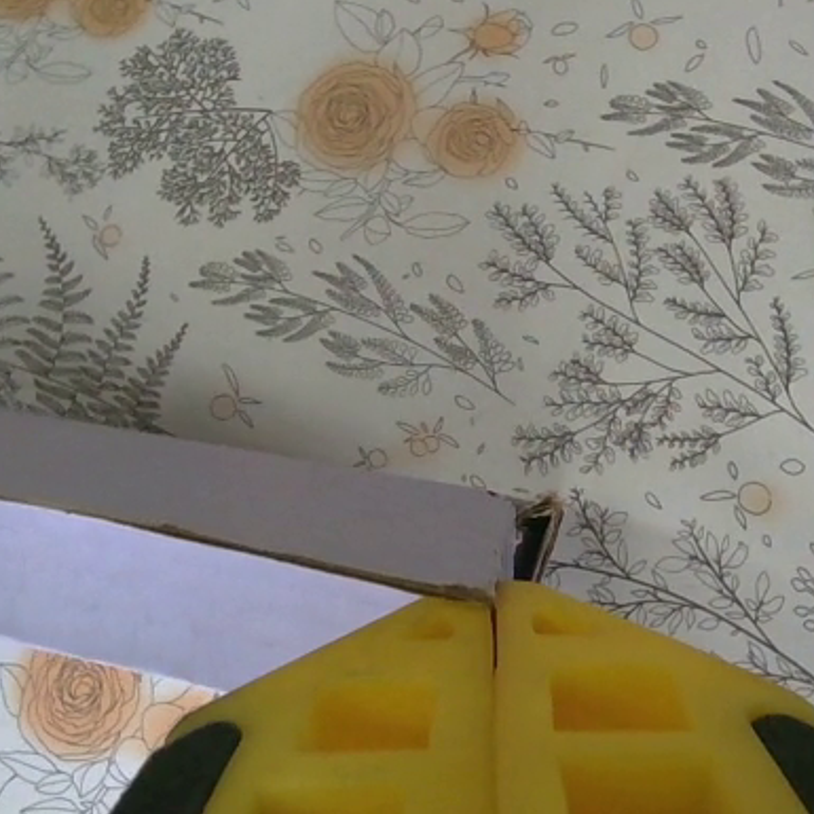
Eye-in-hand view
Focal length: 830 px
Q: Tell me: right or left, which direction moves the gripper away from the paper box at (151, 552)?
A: right
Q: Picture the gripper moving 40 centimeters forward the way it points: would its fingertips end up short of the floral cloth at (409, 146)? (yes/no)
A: No.
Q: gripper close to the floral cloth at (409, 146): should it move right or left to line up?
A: left
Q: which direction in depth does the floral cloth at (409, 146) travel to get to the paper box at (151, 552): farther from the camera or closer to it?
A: closer
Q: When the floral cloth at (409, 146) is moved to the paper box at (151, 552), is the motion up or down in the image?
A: down
